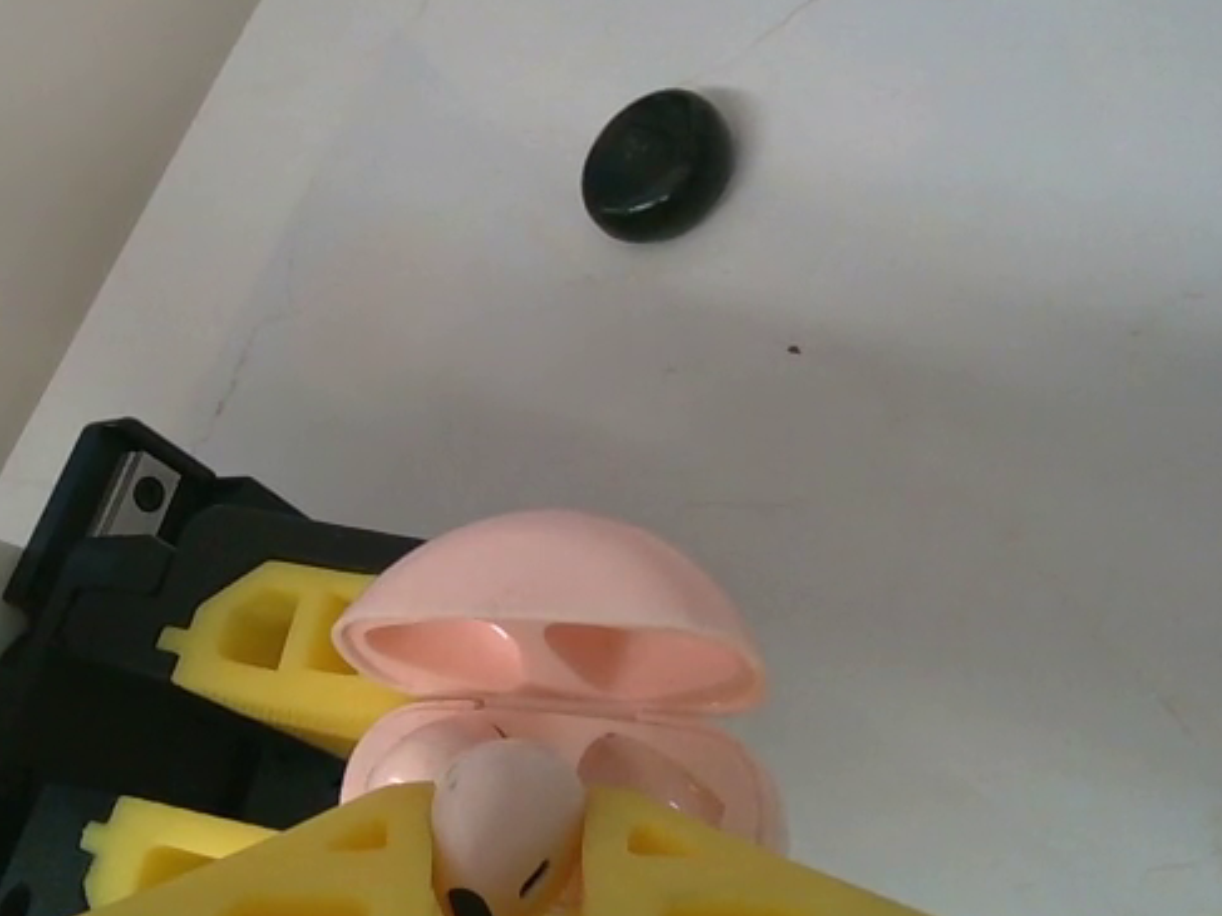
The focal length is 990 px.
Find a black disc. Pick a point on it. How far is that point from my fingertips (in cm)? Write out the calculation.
Where the fingertips would meet: at (513, 840), depth ≈ 9.4 cm
Black disc: at (661, 161), depth ≈ 29.3 cm
Forward = object depth - fingertip depth = 29.3 - 9.4 = 19.9 cm
Right of the fingertips ≈ 4.8 cm
Down from the fingertips ≈ -13.0 cm
Total distance = √(forward² + right² + down²) = √(19.9² + 4.8² + (-13.0)²) = 24.2 cm
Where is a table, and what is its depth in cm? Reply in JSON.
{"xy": [1007, 387], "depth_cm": 22.3}
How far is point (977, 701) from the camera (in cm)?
20.4
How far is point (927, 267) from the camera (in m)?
0.245
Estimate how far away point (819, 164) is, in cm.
27.8
